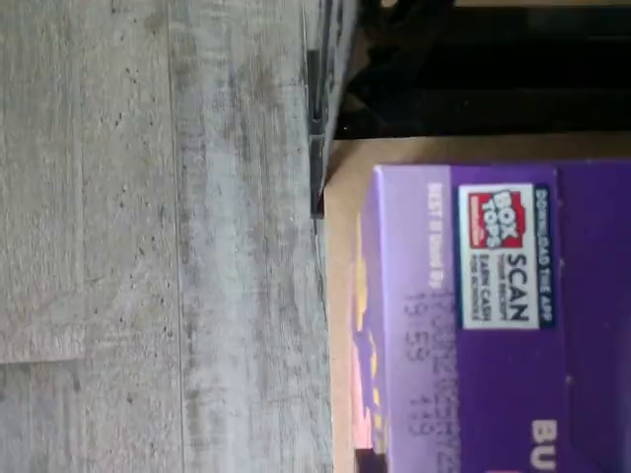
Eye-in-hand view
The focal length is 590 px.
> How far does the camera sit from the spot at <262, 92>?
Around 39 cm.
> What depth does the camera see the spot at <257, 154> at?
38 cm, roughly.
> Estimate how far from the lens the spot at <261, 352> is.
About 37 cm from the camera.
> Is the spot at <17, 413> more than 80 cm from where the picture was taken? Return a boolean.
false
